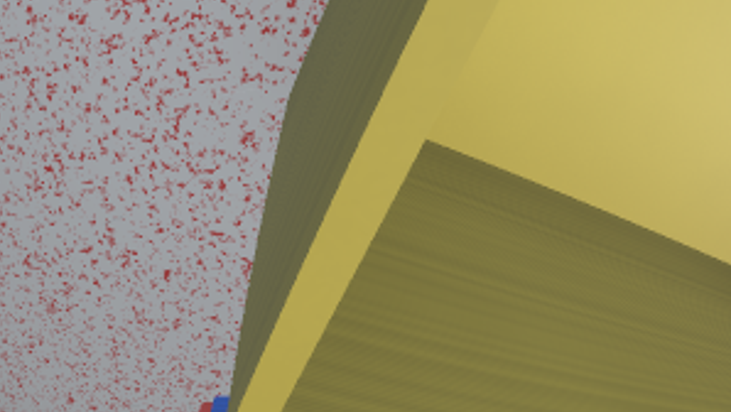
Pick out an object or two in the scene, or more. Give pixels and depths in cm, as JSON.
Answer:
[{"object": "bin", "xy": [710, 118], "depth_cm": 11.2}]

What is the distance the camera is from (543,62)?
0.105m

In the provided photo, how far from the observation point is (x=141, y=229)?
12.7 centimetres

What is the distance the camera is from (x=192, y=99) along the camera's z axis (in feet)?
0.361

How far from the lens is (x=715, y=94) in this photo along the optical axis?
10.8 centimetres

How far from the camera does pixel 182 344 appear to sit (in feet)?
0.484

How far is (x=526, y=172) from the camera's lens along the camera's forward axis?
11.8 cm

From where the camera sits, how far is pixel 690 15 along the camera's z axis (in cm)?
9.9

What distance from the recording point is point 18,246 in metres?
0.129
